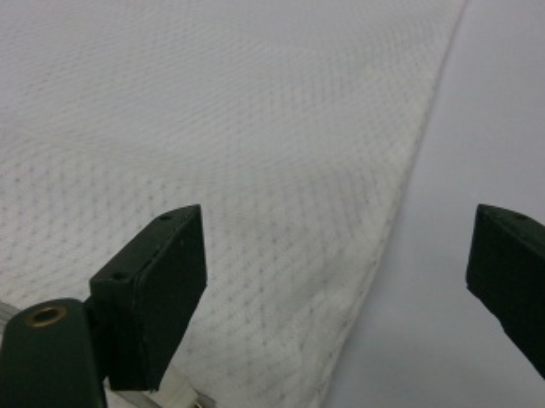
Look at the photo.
Q: Distance from the surface at [319, 50] to the surface at [256, 31]?
(a) 1.0 inches
(b) 1.9 inches
(c) 3.5 inches
(d) 0.5 inches
A: (b) 1.9 inches
Q: So how far away from us is the surface at [482, 269] in this picture?
(a) 21.5 inches
(b) 6.5 inches
(c) 3.6 inches
(d) 11.8 inches
A: (c) 3.6 inches
Q: Under 3 inches from the camera, the surface at [24, 301]?
(a) Yes
(b) No
A: (b) No
Q: What is the depth value of the surface at [390, 209]?
(a) 4.4 inches
(b) 6.7 inches
A: (b) 6.7 inches
Q: If I'm looking through this camera, how far away is the surface at [240, 130]?
(a) 33.4 inches
(b) 20.7 inches
(c) 12.8 inches
(d) 8.0 inches
A: (d) 8.0 inches
Q: How long would a straight line from the surface at [482, 269] to the surface at [24, 301] be?
(a) 6.1 inches
(b) 3.3 inches
A: (a) 6.1 inches
